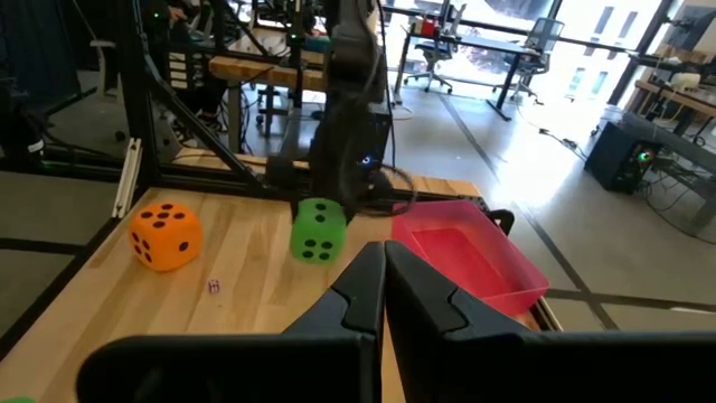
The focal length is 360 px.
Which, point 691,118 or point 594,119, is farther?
point 594,119

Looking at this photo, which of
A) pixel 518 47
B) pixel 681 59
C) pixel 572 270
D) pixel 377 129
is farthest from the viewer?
pixel 518 47

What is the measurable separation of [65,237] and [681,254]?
3.650 meters

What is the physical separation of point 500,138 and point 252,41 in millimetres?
2892

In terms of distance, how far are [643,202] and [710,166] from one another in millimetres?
561

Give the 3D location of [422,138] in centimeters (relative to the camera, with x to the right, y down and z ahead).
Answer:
(64.7, -58.2, 350.9)

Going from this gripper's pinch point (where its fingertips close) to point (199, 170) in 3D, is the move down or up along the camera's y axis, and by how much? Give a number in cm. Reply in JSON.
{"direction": "up", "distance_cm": 8.0}

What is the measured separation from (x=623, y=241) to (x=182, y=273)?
2.835 metres

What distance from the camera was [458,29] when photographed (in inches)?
176.75

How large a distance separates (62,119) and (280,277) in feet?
9.649

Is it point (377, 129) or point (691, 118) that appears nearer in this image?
point (377, 129)

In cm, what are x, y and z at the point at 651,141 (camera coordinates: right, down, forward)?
(236.3, -45.4, 287.0)

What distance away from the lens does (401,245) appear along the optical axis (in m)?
0.100

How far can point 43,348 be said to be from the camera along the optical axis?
0.437m

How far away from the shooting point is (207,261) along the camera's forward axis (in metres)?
0.600

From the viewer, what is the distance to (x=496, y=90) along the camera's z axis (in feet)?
16.417

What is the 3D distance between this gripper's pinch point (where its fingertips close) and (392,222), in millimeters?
679

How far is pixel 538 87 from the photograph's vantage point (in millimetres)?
4874

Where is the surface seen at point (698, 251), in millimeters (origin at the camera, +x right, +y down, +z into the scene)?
(2369, 363, 2487)

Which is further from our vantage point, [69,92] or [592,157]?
[592,157]

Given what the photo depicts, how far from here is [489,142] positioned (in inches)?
144.24

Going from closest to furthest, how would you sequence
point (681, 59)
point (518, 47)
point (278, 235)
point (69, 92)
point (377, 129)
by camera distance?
point (377, 129), point (278, 235), point (69, 92), point (681, 59), point (518, 47)

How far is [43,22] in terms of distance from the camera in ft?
8.450

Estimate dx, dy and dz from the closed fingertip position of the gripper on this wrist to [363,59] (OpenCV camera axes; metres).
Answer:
(-0.001, -0.192, 0.345)

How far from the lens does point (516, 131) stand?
4.089 metres

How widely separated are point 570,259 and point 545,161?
1.520 meters

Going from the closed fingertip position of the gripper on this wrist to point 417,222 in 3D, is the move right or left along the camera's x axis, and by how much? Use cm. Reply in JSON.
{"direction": "right", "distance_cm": 12.0}
